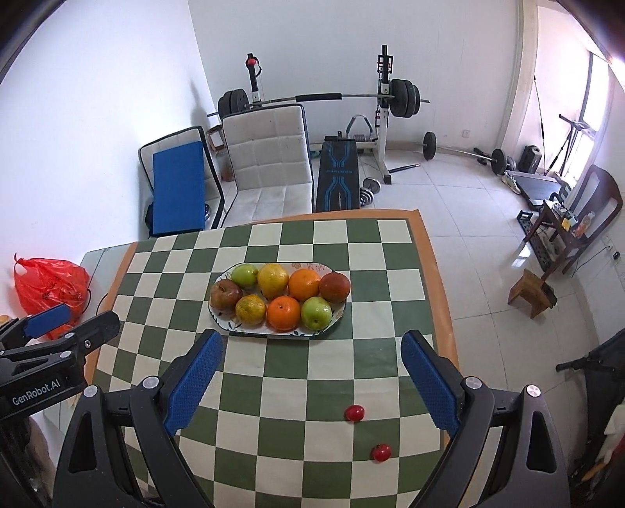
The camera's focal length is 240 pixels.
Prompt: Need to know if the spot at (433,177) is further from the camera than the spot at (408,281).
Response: Yes

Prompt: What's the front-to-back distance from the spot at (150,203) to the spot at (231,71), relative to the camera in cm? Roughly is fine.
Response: Roughly 38 centimeters

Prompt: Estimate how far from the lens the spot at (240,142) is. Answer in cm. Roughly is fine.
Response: Roughly 102 centimeters

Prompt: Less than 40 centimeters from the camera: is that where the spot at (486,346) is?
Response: No

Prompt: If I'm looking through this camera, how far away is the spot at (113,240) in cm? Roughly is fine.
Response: Roughly 85 centimeters

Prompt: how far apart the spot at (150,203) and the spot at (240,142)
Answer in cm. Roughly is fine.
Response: Roughly 63 centimeters

